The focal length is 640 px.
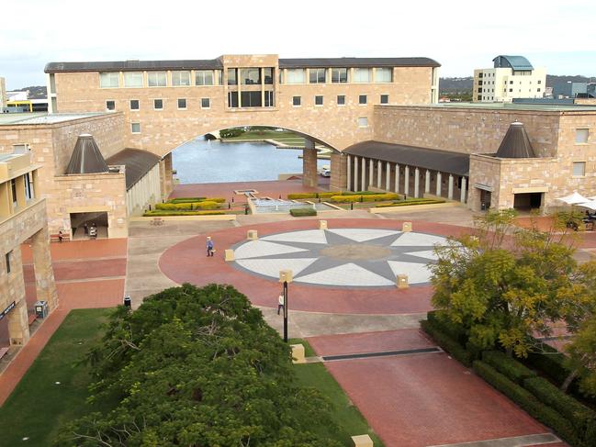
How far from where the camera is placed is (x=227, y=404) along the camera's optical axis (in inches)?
571

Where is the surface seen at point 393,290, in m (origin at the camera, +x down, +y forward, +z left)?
(3.67, 34.84, -5.22)

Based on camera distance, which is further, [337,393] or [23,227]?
[23,227]

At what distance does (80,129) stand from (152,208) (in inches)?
505

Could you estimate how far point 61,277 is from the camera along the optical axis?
3776cm

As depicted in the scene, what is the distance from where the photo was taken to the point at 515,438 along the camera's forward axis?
20.0 meters

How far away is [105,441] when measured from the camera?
13659mm

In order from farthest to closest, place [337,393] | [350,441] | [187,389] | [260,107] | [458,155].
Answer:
[260,107], [458,155], [337,393], [350,441], [187,389]

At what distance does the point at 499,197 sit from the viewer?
5249 cm

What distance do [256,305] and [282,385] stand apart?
642 inches

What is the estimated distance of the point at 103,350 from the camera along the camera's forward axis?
19.9 metres

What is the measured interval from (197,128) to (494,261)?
186ft

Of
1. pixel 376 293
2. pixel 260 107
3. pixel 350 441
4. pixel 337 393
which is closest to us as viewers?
pixel 350 441

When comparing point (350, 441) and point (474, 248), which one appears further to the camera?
point (474, 248)

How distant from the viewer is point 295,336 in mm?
28297

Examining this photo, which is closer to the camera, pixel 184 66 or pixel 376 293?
pixel 376 293

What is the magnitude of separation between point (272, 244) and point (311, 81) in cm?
3753

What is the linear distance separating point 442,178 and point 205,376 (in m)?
51.8

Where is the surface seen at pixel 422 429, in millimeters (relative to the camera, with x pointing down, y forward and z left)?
(6620, 20497, -4019)

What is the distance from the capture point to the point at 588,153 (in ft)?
175

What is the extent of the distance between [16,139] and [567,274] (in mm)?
37542

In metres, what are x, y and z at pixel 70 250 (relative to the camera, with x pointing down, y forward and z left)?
(1.87, 44.64, 15.95)

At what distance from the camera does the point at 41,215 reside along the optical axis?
29.7 meters
